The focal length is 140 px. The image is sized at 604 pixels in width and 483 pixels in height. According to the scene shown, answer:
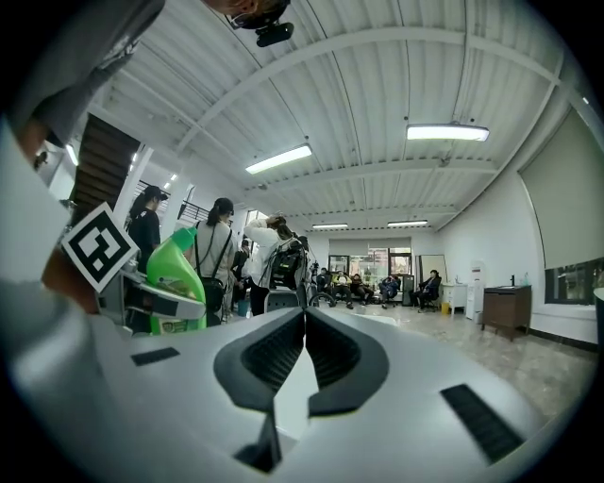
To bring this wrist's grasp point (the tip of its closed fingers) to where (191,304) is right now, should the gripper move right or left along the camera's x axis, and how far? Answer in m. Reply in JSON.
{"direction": "left", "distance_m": 0.143}

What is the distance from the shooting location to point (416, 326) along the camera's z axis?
229.6 centimetres

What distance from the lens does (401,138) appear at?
1674mm

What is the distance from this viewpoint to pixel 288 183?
3.139 m

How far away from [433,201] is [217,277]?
16.091 feet

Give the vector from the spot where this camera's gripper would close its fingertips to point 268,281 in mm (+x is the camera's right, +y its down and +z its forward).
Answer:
(-281, 312, 1027)

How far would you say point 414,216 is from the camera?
153.32 inches

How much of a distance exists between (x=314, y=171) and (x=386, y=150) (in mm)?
1421

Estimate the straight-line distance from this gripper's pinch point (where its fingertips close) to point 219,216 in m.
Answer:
1.284

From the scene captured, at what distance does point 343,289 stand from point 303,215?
299.7 cm

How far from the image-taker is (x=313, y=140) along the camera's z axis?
2048 mm

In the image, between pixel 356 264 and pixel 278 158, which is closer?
pixel 278 158

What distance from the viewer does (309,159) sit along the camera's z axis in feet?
8.218

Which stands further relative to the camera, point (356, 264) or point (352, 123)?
point (356, 264)

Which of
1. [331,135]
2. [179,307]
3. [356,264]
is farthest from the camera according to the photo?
[356,264]

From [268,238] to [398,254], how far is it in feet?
16.382

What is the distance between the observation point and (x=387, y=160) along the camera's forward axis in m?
2.207

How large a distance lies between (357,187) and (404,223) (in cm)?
201.7

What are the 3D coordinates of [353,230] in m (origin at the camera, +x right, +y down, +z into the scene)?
(1.862, -0.253, 5.143)

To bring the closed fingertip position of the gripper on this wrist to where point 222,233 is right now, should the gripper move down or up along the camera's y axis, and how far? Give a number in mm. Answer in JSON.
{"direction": "up", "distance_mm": 86}

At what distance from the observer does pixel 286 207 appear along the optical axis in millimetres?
4595

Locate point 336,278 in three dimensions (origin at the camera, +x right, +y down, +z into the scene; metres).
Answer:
(1.229, 1.537, 5.120)

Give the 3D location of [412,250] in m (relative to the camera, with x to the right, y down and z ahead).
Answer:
(3.870, 0.462, 4.324)

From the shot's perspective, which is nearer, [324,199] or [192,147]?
[192,147]

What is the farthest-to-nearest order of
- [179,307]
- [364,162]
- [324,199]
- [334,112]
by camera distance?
[324,199], [364,162], [334,112], [179,307]

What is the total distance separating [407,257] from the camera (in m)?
4.395

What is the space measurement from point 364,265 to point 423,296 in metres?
2.180
